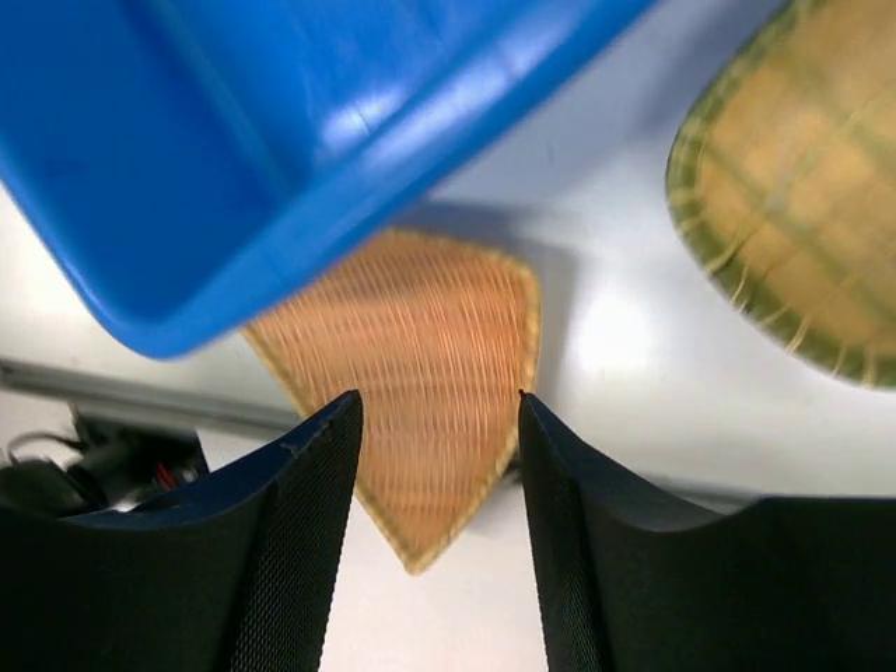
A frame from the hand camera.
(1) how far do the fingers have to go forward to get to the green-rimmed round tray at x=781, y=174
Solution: Approximately 13.5 centimeters.
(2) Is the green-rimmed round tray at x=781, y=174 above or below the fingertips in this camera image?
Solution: The green-rimmed round tray at x=781, y=174 appears above the fingertips in the camera image.
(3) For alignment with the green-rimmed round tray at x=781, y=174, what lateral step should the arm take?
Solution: Close to 15.2 centimeters to the right.
